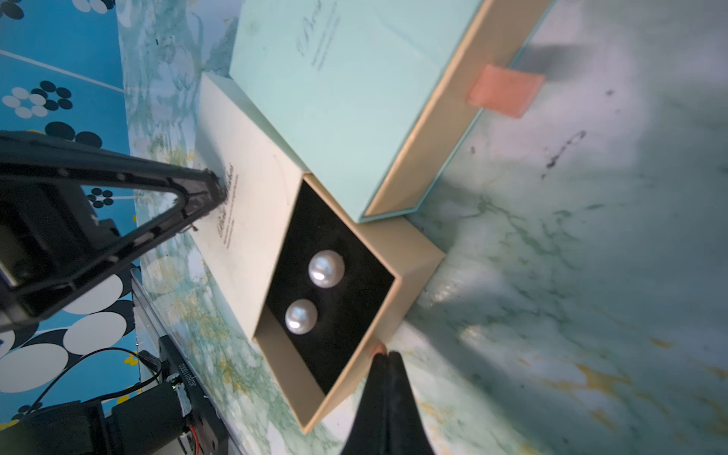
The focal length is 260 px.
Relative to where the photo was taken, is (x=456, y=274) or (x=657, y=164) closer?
(x=657, y=164)

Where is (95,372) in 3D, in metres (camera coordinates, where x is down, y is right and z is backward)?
(0.265, -0.538, -0.484)

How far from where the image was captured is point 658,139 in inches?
2.41

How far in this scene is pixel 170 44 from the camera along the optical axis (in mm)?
244

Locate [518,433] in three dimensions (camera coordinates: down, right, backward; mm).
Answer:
(68, 48, -87)

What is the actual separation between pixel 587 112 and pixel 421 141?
1.79 inches

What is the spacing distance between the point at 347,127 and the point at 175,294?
0.363m

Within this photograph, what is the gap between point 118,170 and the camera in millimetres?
106

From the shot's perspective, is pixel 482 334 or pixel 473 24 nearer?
pixel 473 24

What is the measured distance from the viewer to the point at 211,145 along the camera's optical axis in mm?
130

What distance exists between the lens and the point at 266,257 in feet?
0.357

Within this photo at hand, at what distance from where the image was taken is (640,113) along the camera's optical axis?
63 millimetres

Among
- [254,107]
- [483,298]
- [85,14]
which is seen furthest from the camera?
[85,14]

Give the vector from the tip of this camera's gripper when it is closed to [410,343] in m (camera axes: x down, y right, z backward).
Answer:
(-0.002, 0.013, -0.015)

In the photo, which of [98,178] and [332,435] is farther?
[98,178]

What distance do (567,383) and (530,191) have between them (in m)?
0.056

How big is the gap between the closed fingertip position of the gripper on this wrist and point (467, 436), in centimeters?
4.3

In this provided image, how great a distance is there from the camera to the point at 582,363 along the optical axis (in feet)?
0.245

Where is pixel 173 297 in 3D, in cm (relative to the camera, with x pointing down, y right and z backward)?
(8.8, -26.2, -32.5)

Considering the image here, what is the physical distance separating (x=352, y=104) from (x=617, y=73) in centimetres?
6.8

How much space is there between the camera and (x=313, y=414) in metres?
0.109

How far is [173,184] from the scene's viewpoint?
0.116m

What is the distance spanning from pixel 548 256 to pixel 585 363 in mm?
31

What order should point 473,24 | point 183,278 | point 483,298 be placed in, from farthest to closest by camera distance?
1. point 183,278
2. point 483,298
3. point 473,24

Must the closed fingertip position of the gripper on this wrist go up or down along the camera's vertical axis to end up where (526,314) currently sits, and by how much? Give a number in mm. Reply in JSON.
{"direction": "up", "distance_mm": 23}

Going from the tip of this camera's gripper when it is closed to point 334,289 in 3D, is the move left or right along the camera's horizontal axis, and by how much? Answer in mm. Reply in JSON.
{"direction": "left", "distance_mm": 18}

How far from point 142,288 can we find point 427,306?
532mm
